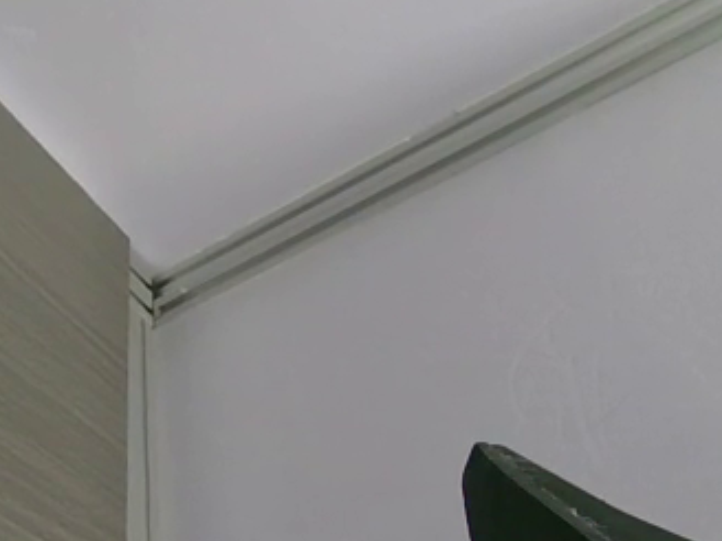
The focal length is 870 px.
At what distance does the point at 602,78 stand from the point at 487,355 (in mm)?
242

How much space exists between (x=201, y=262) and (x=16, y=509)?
36.5cm

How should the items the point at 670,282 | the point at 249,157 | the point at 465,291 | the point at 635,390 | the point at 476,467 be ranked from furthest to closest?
1. the point at 249,157
2. the point at 465,291
3. the point at 670,282
4. the point at 635,390
5. the point at 476,467

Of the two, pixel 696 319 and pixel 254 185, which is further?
pixel 254 185

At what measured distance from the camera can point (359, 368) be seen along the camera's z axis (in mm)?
627

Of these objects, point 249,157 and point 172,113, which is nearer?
point 172,113

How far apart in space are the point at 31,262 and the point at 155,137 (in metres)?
0.169

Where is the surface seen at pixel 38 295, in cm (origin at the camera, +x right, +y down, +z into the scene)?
(-20.3, 1.5, 52.2)

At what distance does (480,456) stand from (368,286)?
0.529m

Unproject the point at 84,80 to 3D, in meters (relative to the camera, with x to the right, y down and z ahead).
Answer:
(-0.201, -0.139, 0.620)

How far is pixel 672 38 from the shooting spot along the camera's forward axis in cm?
68.3

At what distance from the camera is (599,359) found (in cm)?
55.1

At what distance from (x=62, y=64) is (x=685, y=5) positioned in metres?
0.453

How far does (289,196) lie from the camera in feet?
2.408

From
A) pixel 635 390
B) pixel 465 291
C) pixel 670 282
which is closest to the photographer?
pixel 635 390

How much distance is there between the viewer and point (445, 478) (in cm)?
54.2

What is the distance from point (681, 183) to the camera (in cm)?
61.1

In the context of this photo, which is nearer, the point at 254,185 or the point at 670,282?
the point at 670,282

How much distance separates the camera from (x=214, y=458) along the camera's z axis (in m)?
0.630

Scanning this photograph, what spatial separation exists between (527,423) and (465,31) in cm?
29.8

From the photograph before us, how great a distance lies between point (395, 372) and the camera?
2.006 ft

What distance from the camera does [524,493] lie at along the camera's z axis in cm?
12.2

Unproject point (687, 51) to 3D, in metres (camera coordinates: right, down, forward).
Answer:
(0.232, -0.156, 0.682)
